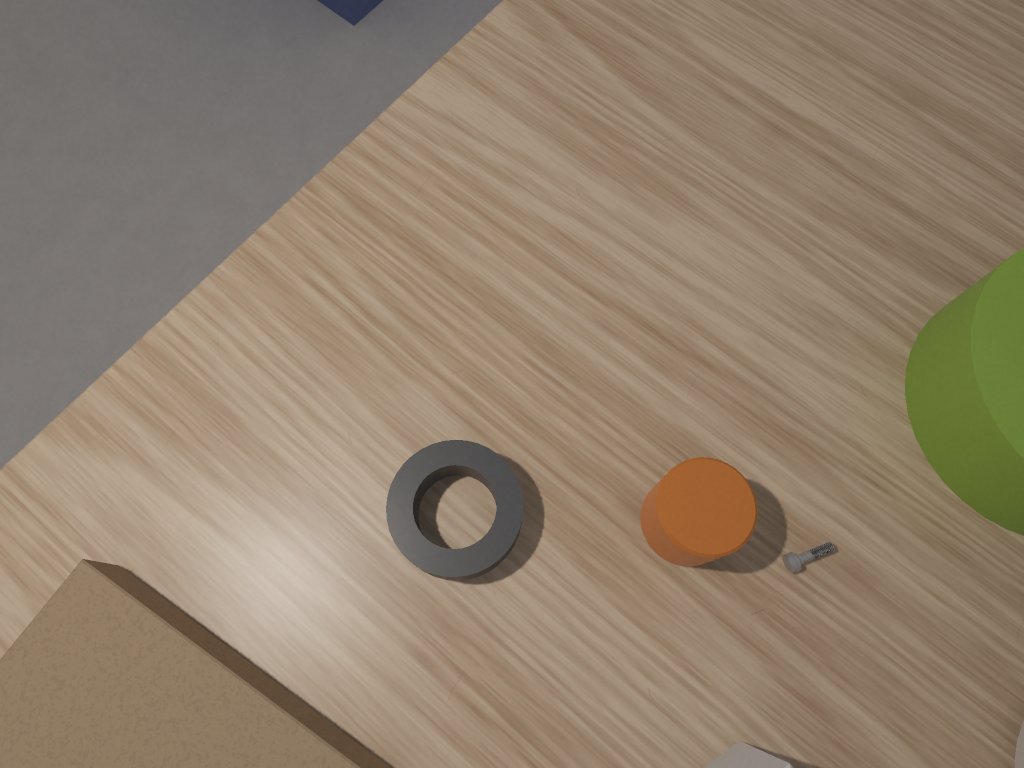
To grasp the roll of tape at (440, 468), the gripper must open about 5 cm.
